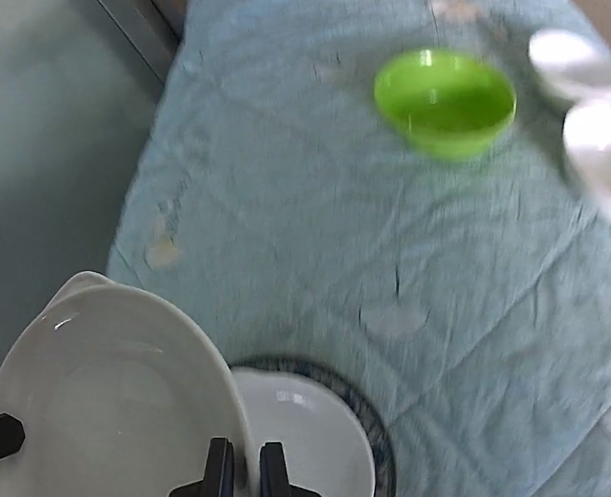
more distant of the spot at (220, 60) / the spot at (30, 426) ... the spot at (220, 60)
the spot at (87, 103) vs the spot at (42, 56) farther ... the spot at (87, 103)
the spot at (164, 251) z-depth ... 15.8 inches
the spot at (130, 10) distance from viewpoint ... 30.1 inches
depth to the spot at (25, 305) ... 27.6 inches
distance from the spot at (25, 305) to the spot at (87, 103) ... 17.8 inches
